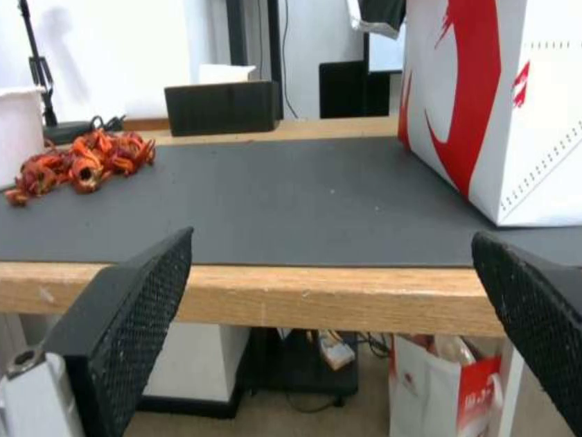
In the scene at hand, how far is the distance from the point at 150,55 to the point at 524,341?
92.8 cm

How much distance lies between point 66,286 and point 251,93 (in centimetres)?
52.2

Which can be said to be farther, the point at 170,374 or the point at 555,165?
the point at 170,374

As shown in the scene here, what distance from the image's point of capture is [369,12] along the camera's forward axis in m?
1.002

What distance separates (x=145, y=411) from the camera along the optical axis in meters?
1.208

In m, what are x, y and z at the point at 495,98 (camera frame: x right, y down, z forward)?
(0.151, -0.066, 0.244)

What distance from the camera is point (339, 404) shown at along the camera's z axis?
1.174 meters

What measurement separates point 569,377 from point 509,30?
8.33 inches

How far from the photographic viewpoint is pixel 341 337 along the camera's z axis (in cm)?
129.2

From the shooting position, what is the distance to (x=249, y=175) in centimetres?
42.7

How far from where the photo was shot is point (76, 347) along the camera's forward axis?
69 millimetres

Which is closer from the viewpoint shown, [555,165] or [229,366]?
[555,165]

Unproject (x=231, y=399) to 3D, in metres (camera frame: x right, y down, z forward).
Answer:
(-0.203, 0.464, 1.154)

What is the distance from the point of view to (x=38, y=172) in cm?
41.9

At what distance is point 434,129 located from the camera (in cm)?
33.9

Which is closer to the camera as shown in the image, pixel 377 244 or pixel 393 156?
pixel 377 244

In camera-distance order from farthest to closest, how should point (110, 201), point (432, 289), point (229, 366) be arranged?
point (229, 366) → point (110, 201) → point (432, 289)

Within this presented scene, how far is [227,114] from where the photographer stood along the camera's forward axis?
0.720 metres

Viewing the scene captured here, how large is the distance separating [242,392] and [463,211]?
110.6cm

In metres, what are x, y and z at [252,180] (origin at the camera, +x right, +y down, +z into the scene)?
(-0.046, -0.034, 0.414)

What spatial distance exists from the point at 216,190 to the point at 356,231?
185 mm

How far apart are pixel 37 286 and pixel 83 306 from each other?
0.212m

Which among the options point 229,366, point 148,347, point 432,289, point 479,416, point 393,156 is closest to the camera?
point 148,347
